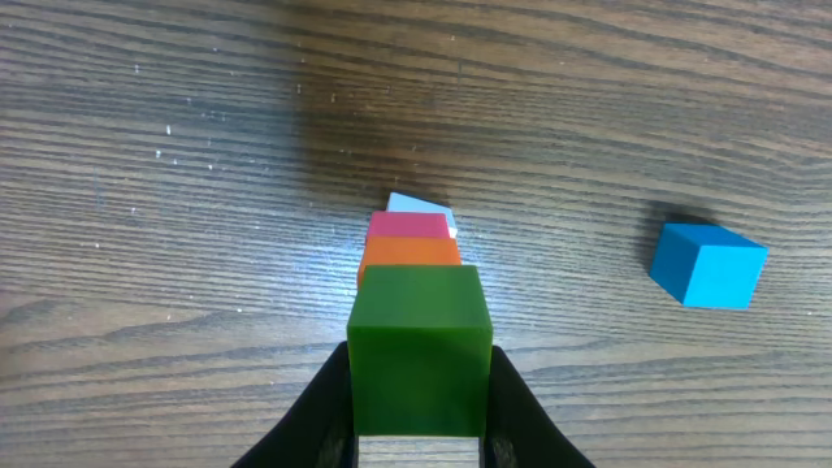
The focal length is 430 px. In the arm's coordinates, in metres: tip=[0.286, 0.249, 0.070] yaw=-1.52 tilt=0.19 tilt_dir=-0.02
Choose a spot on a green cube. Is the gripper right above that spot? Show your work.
Green cube: at (419, 351)
Spot straight below the gripper: (415, 369)
Error right in the picture ≈ 0.000 m
Error up in the picture ≈ 0.017 m
Picture right, in the arm's axes = (cos(yaw), sin(yaw)) = (cos(-1.52), sin(-1.52)) = (0.051, -0.999)
Picture up, in the arm's axes = (-sin(yaw), cos(yaw)) = (0.999, 0.051)
Move = error right × picture right + error up × picture up = 0.000 × (0.051, -0.999) + 0.017 × (0.999, 0.051) = (0.017, 0.001) m
New position = tip + move = (0.286, 0.249) + (0.017, 0.001) = (0.303, 0.250) m
Length of the move = √(0.017² + 0.001²) = 0.017 m
Lined up (within 0.02 m)? 0.017 < 0.02, so yes
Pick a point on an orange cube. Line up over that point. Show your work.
Orange cube: at (410, 254)
Spot straight below the gripper: (415, 369)
Error right in the picture ≈ -0.002 m
Error up in the picture ≈ 0.021 m
Picture right, in the arm's axes = (cos(yaw), sin(yaw)) = (cos(-1.52), sin(-1.52)) = (0.051, -0.999)
Picture up, in the arm's axes = (-sin(yaw), cos(yaw)) = (0.999, 0.051)
Move = error right × picture right + error up × picture up = -0.002 × (0.051, -0.999) + 0.021 × (0.999, 0.051) = (0.021, 0.003) m
New position = tip + move = (0.286, 0.249) + (0.021, 0.003) = (0.307, 0.252) m
Length of the move = √(0.021² + 0.003²) = 0.021 m
Lined up already (within 0.02 m)? 0.021 ≥ 0.02, so no
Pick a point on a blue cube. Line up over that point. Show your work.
Blue cube: at (705, 264)
Spot straight below the gripper: (415, 369)
Error right in the picture ≈ 0.108 m
Error up in the picture ≈ 0.005 m
Picture right, in the arm's axes = (cos(yaw), sin(yaw)) = (cos(-1.52), sin(-1.52)) = (0.051, -0.999)
Picture up, in the arm's axes = (-sin(yaw), cos(yaw)) = (0.999, 0.051)
Move = error right × picture right + error up × picture up = 0.108 × (0.051, -0.999) + 0.005 × (0.999, 0.051) = (0.011, -0.108) m
New position = tip + move = (0.286, 0.249) + (0.011, -0.108) = (0.297, 0.141) m
Length of the move = √(0.011² + (-0.108)²) = 0.109 m
Lined up already (within 0.02 m)? 0.109 ≥ 0.02, so no
